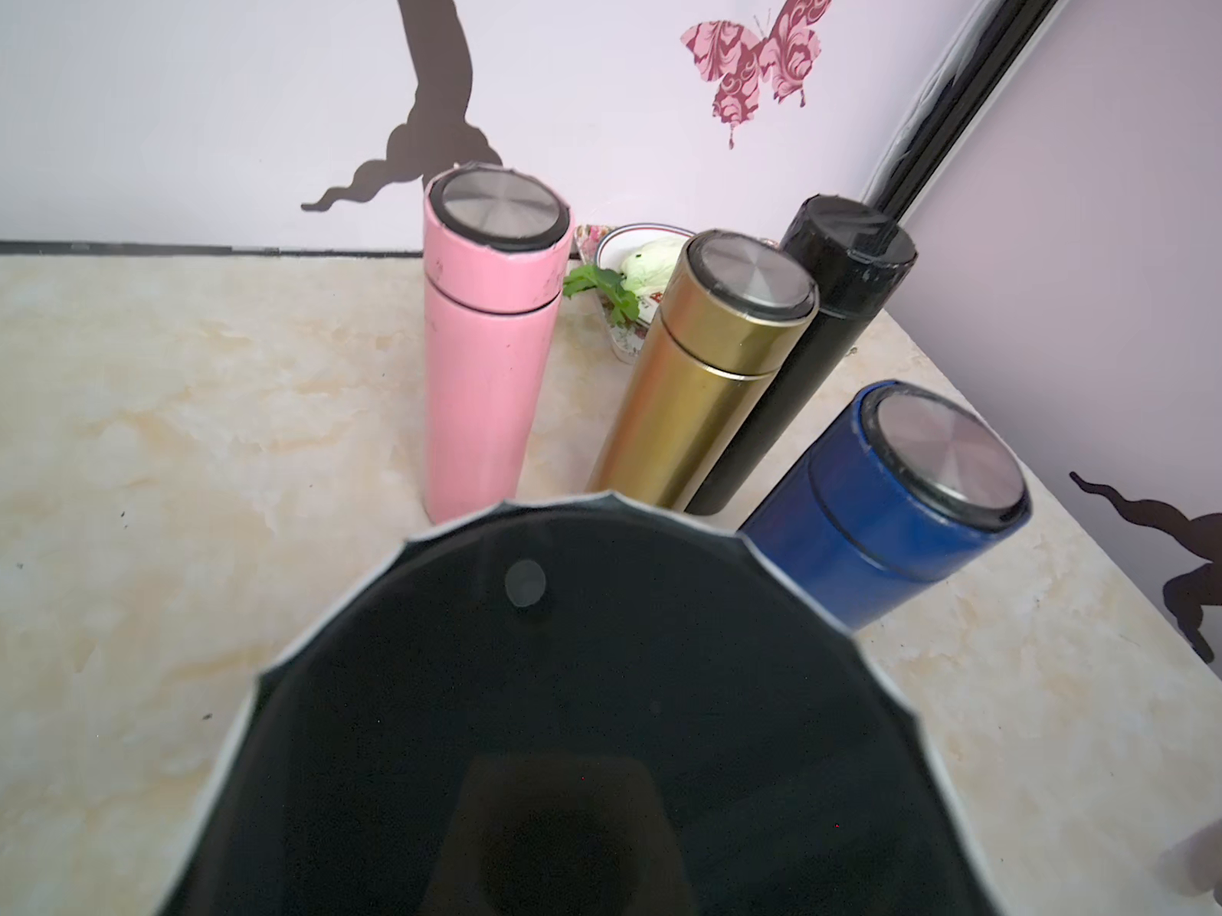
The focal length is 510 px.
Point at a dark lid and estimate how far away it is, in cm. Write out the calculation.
Pixel: (493, 205)
Opposite edges: (432, 186), (567, 231)
Size in the image = sqrt((567 - 432)^2 + (231 - 186)^2) = 142 px
Physical size: about 5.7 cm
Depth = focal length * physical size / size in the image = 510 * 5.7 / 142 = 20.5 cm
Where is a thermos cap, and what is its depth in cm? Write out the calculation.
Pixel: (738, 304)
Opposite edges: (674, 273), (800, 336)
Size in the image = sqrt((800 - 674)^2 + (336 - 273)^2) = 141 px
Physical size: about 5.8 cm
Depth = focal length * physical size / size in the image = 510 * 5.8 / 141 = 21.0 cm
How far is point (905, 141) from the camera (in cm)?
67.8
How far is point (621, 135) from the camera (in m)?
0.56
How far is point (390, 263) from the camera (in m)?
0.52
